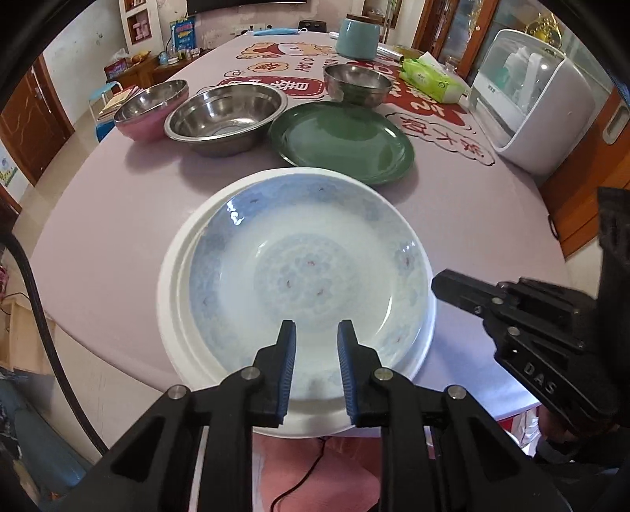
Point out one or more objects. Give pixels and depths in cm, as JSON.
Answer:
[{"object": "white plate", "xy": [177, 315], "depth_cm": 16.0}, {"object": "blue-patterned plate", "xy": [307, 252], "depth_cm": 20.0}]

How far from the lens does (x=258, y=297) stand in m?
0.184

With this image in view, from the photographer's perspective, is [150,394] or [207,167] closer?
[150,394]

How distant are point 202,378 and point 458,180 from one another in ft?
1.227

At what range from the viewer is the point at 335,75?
0.995 ft

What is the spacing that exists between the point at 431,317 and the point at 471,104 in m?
0.573

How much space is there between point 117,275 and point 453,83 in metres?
0.674

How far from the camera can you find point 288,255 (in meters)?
0.198

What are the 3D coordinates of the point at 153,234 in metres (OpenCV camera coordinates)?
(-0.164, -0.034, 0.208)

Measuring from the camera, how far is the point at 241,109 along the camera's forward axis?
28.0cm

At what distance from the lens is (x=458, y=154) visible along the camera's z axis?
1.024ft

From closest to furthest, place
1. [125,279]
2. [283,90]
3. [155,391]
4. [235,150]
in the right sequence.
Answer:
[155,391], [125,279], [235,150], [283,90]

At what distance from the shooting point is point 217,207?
0.195 metres

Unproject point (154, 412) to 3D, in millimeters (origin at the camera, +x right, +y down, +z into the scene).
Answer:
(-49, 45, 53)

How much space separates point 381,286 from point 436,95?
0.494m

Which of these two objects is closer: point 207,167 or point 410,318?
point 410,318

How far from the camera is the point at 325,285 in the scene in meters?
0.191

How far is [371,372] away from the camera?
80mm
